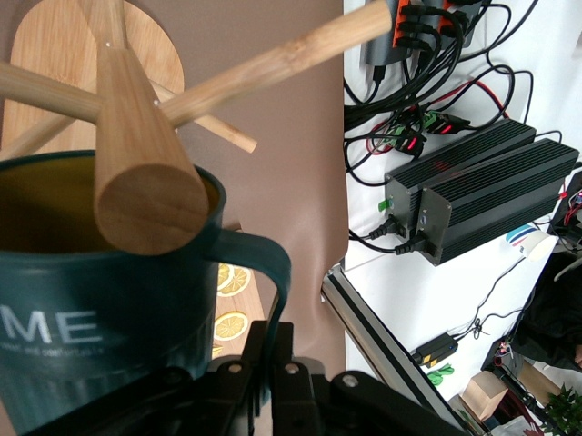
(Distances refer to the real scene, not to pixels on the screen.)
Determine the distance from point (3, 166) to point (54, 373).
Answer: around 7.5 cm
Range to point (289, 391)?
Answer: around 10.3 cm
What distance separates point (3, 166) from the camera?
Answer: around 12.3 cm
Which is farther away in this picture, point (54, 373) or point (477, 69)?
Answer: point (477, 69)
